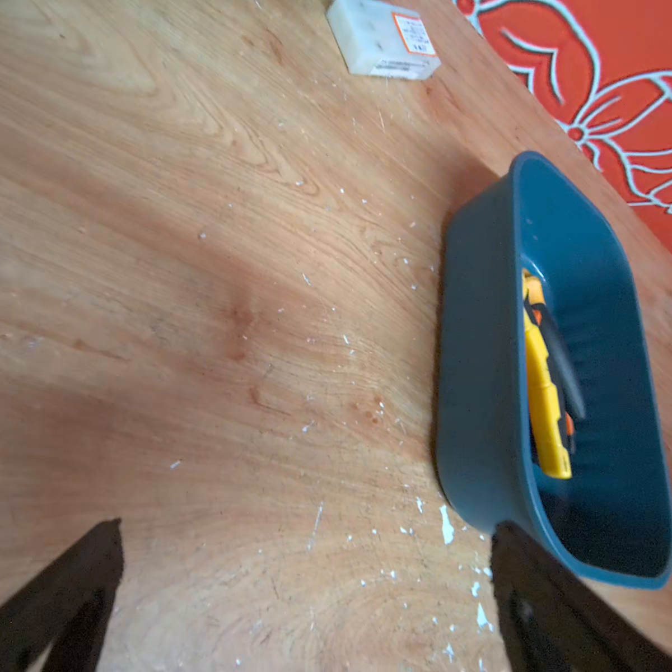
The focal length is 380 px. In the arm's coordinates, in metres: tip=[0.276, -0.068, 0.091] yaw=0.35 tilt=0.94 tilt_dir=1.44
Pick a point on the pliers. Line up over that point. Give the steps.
Pliers: at (542, 378)
Where the gripper would land: (202, 510)
Gap right in the picture ~ 0.214 m
Gap up in the picture ~ 0.068 m
Picture right, in the arm's axes = (cos(yaw), sin(yaw)) = (cos(0.35), sin(0.35)) = (0.939, 0.343)
Picture up, in the arm's axes = (-sin(yaw), cos(yaw)) = (-0.343, 0.939)
Move = gap right * picture right + gap up * picture up = 0.214 * (0.939, 0.343) + 0.068 * (-0.343, 0.939) = (0.178, 0.137) m
Target = tip + move = (0.276, -0.068) + (0.178, 0.137) = (0.454, 0.069) m
Length of the move = sqrt(0.178**2 + 0.137**2) = 0.225 m
Lined up already (within 0.02 m)? 0.225 >= 0.02, so no
